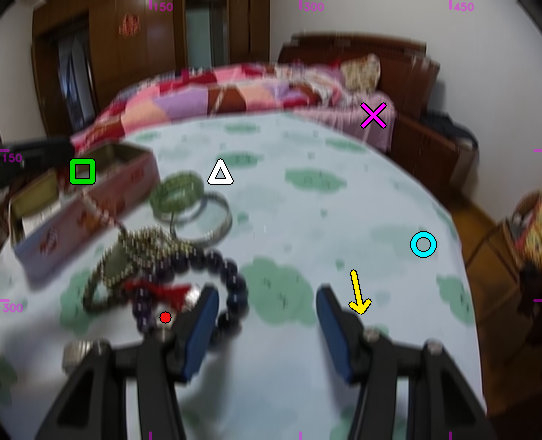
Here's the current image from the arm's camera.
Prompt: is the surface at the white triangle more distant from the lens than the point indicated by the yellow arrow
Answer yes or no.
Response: Yes

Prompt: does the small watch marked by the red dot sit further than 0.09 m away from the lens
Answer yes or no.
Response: Yes

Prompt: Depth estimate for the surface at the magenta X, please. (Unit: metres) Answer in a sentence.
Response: From the viewpoint of this photo, the surface at the magenta X is 1.213 m away.

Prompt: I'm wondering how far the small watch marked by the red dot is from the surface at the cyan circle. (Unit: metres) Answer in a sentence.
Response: The surface at the cyan circle and the small watch marked by the red dot sit about 0.214 m from each other.

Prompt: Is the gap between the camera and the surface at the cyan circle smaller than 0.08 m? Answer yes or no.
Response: No

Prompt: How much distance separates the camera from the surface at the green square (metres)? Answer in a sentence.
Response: The distance between the lens and the surface at the green square is 0.259 m.

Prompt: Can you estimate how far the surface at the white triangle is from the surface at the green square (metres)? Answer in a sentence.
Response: Measured in 3D, the distance from the surface at the green square to the surface at the white triangle is 0.230 m.

